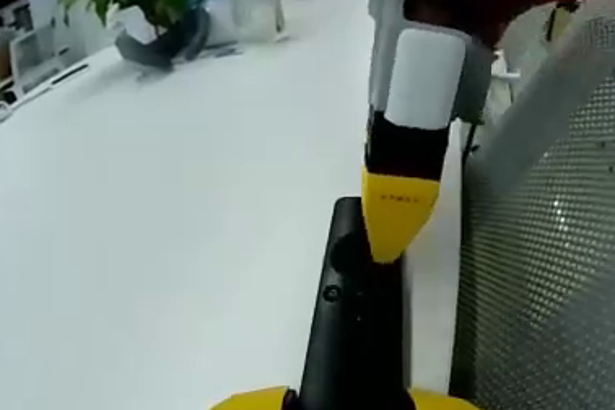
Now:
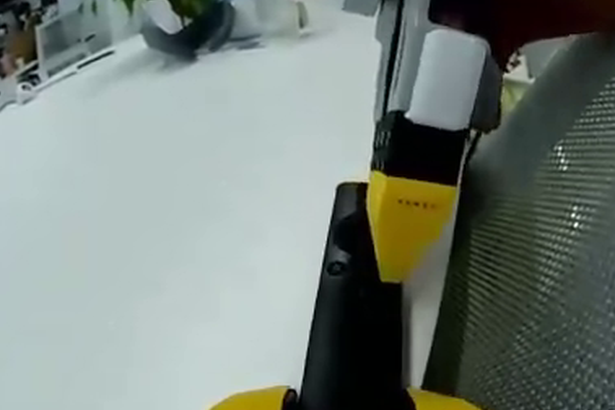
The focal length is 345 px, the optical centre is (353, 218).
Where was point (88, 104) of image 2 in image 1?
[64, 122]
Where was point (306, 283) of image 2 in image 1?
[313, 309]
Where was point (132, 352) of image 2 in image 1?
[133, 394]
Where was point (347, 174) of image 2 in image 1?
[342, 186]
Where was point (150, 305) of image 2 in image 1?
[147, 341]
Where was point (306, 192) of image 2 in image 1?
[302, 208]
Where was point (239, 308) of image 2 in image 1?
[244, 340]
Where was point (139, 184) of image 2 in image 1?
[122, 207]
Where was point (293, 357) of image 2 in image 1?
hidden
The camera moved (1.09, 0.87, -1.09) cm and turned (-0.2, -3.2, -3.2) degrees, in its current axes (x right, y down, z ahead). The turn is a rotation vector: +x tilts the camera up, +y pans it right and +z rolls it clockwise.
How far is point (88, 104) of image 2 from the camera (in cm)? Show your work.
In image 1: (64, 122)
Lens distortion: too large to triangulate
Depth by eye: about 39.7 cm
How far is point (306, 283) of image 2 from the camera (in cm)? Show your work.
In image 1: (313, 309)
Lens distortion: small
With the camera's turn undone = (313, 309) rotated by (0.2, 3.2, 3.2) degrees = (327, 305)
Parallax in y = 305 - 283 = 22 px
Pixels from centre = 305 - 218 = 87 px
Depth = (focal length * move down - pixels from centre * move ahead) / parallax = (345 * 0.87 - 87 * (-1.09)) / 22 = (300.15 - (-94.83)) / 22 = 394.98 / 22 = 18.0 cm
